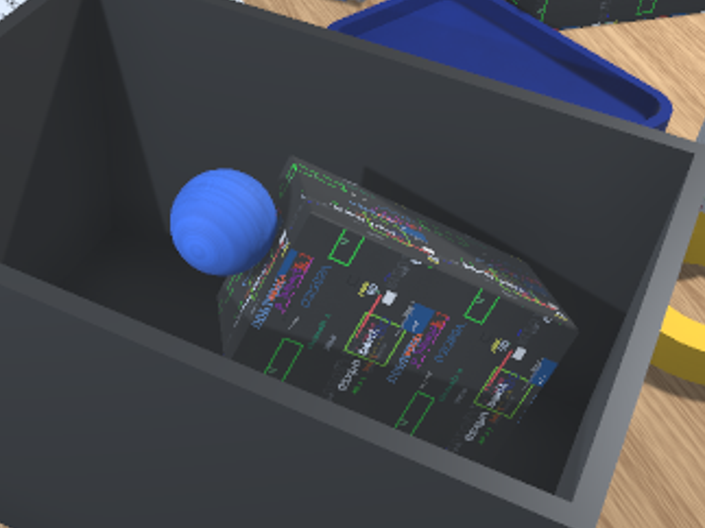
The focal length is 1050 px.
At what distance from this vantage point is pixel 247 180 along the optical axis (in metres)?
0.411

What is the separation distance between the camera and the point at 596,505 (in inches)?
12.02

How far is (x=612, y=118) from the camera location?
1.454 ft

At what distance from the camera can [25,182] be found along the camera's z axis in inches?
19.81

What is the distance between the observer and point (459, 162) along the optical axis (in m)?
0.480

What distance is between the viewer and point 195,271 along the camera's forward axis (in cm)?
59.0

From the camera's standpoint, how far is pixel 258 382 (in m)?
0.324

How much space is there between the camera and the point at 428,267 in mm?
410
